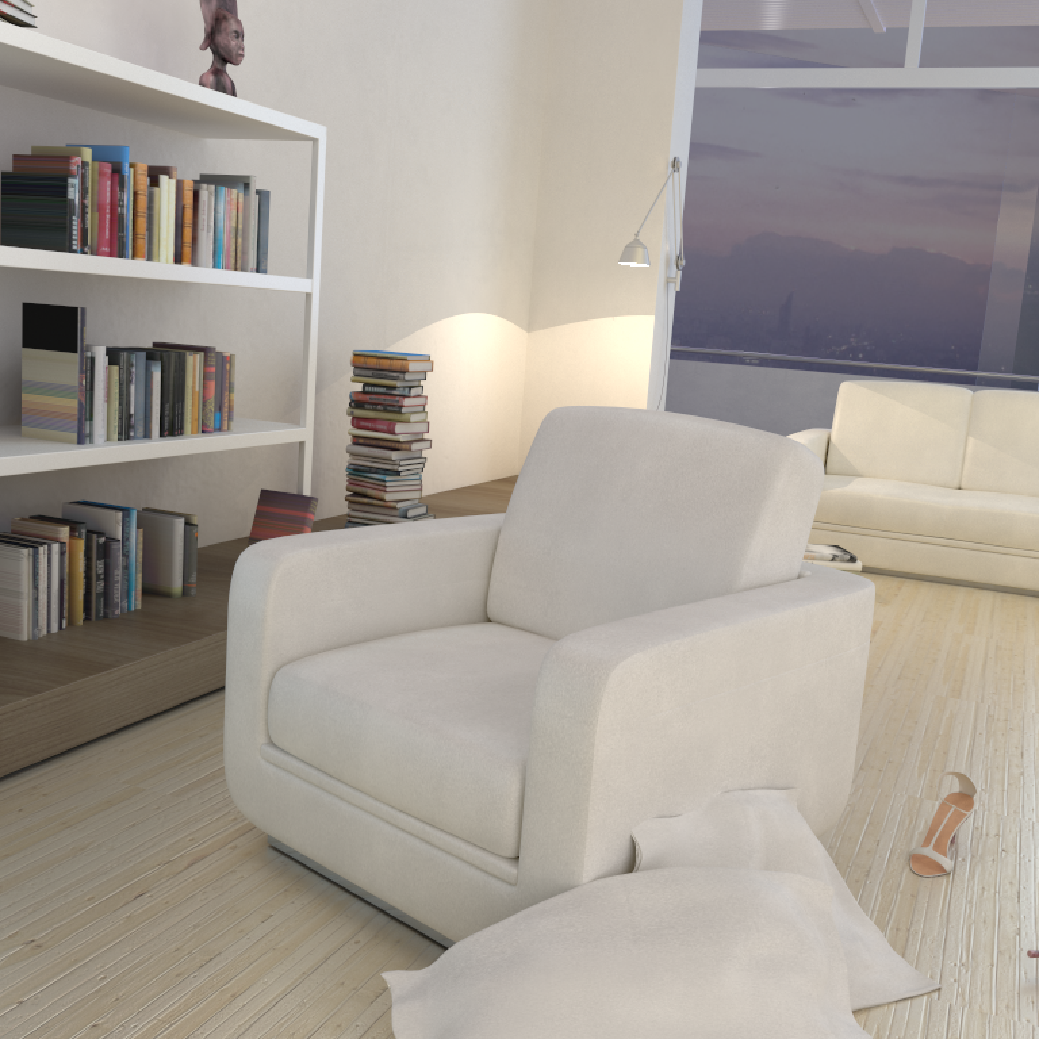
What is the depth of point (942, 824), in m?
2.426
